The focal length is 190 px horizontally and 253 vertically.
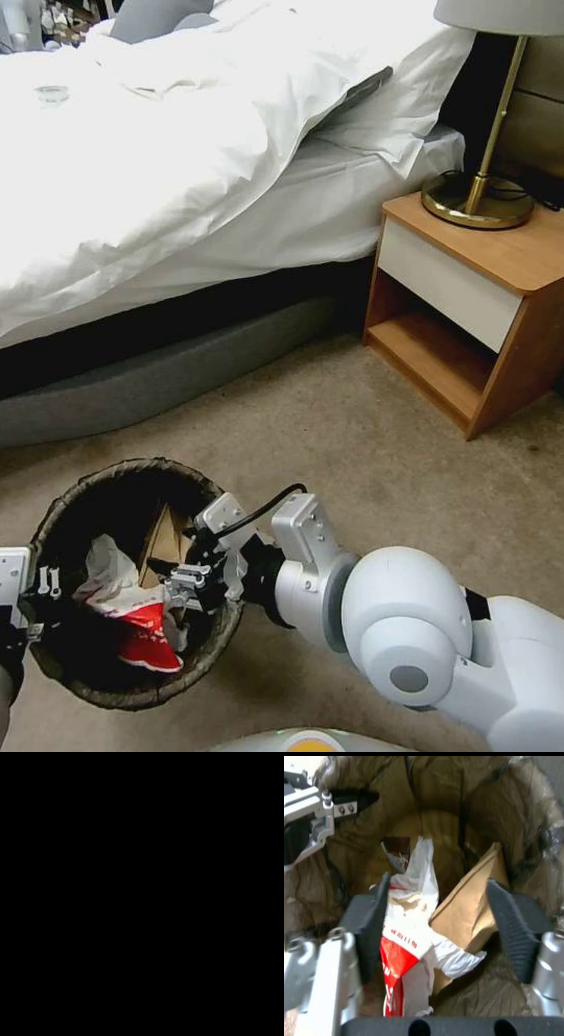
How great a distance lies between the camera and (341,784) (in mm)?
191

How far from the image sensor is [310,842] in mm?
174

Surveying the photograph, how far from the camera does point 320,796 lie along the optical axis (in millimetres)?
170

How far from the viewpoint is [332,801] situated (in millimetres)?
181

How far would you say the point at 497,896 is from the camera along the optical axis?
0.371 feet

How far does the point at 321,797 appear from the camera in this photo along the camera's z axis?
17.1 cm

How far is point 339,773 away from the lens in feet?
0.604

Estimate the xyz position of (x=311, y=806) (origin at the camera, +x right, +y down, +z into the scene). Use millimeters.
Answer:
(-93, -55, 159)

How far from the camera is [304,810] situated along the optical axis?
0.156 m

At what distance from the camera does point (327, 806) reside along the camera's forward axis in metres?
0.173
